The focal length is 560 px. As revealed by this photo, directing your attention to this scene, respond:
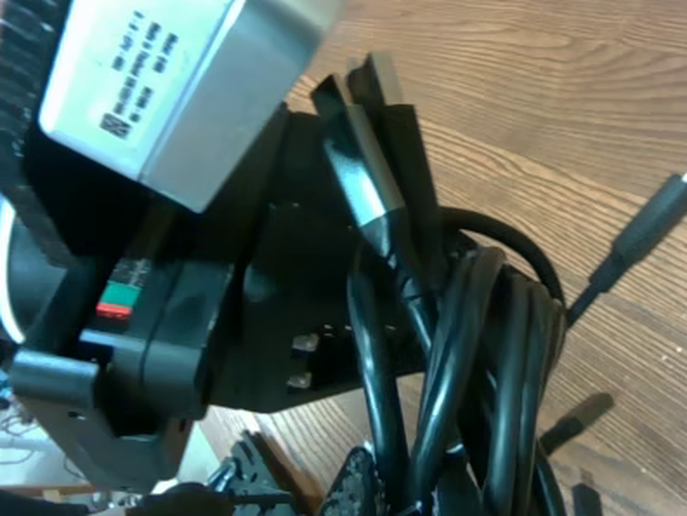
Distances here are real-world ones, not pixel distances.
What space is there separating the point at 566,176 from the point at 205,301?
0.41m

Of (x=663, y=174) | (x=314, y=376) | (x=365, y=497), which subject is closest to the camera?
(x=365, y=497)

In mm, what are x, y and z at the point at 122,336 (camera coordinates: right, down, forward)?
(-39, 14, 107)

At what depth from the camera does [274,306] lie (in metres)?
0.12

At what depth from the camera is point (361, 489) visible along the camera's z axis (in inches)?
2.92

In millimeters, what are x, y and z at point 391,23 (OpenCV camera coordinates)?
(63, -299, 725)

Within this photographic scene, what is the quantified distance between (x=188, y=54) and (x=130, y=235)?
0.05 meters

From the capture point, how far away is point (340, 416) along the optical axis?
1.716 feet

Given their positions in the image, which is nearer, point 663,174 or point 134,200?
point 134,200

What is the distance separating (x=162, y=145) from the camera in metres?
0.09

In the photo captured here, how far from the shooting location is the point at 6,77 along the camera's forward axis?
88mm

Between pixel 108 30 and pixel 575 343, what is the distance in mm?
380

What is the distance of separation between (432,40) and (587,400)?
1.487 feet

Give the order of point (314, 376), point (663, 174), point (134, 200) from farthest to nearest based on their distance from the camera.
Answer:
1. point (663, 174)
2. point (314, 376)
3. point (134, 200)

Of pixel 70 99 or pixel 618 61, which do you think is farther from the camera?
pixel 618 61

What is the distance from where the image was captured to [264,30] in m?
0.07

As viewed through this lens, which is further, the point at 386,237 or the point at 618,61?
the point at 618,61

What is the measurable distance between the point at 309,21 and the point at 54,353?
74mm

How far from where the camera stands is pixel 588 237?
0.41 meters

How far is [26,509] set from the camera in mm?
353

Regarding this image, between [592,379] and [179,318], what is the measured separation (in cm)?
34.0

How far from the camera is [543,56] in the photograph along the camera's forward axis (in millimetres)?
518

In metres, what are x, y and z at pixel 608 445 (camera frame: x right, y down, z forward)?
(0.174, 0.124, 0.346)
